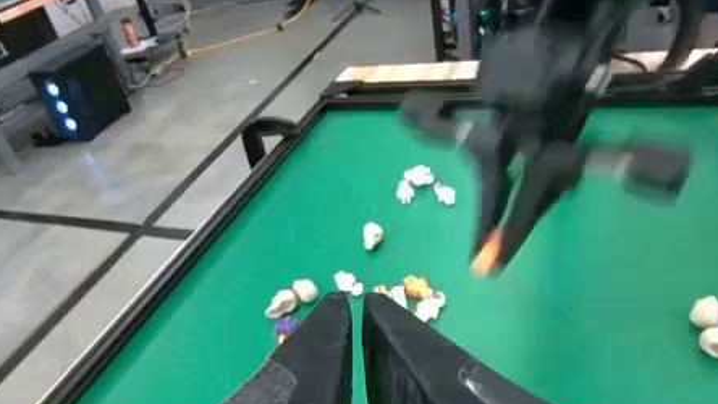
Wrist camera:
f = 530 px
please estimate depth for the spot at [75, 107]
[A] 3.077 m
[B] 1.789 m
A
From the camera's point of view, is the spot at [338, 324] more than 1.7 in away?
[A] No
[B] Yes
B
